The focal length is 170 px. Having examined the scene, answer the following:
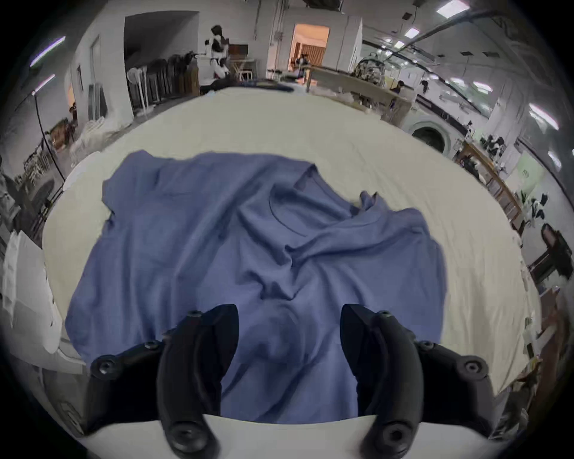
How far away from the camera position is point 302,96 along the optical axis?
0.618m

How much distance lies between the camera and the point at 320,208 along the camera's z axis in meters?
0.203

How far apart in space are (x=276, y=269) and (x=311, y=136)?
1.018ft

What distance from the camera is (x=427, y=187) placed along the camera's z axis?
33.0 cm

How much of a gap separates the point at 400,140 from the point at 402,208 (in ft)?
1.555

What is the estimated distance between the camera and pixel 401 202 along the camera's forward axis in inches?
10.39

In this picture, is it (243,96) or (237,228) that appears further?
(243,96)

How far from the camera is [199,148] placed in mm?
256

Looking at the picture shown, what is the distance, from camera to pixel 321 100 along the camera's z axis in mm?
624

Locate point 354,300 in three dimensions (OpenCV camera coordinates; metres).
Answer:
(0.068, 0.071, 0.154)

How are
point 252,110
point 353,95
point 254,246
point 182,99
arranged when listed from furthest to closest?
point 182,99 > point 353,95 > point 252,110 > point 254,246

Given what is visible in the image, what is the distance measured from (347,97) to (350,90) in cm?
39.7

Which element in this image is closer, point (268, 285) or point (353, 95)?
point (268, 285)

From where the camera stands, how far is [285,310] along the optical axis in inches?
5.71

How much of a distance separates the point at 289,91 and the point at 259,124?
19.84 inches

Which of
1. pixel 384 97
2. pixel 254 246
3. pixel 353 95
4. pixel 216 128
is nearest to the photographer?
pixel 254 246

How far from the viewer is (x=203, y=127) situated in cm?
30.5

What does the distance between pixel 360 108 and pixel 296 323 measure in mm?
1914

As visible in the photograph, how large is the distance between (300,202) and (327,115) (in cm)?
45.3

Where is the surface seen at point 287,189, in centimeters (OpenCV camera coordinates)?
(0.0, -4.8, 19.8)

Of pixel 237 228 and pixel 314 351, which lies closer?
pixel 314 351

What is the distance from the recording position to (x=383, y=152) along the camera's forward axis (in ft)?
1.247

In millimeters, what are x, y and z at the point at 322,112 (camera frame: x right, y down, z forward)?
(121, -406, 488)
